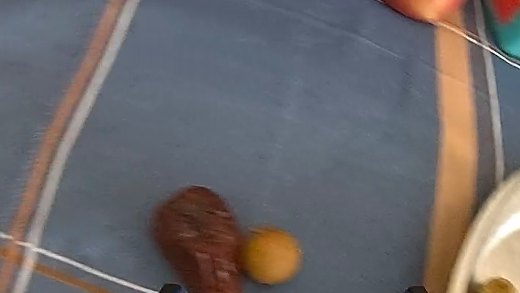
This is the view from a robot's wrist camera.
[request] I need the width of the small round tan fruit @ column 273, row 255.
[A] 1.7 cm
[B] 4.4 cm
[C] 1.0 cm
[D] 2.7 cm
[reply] [D] 2.7 cm
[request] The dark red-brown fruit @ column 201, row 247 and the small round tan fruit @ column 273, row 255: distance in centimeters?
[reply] 3.1 cm
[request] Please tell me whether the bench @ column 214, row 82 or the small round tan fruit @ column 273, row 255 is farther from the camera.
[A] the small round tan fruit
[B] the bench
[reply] [B] the bench
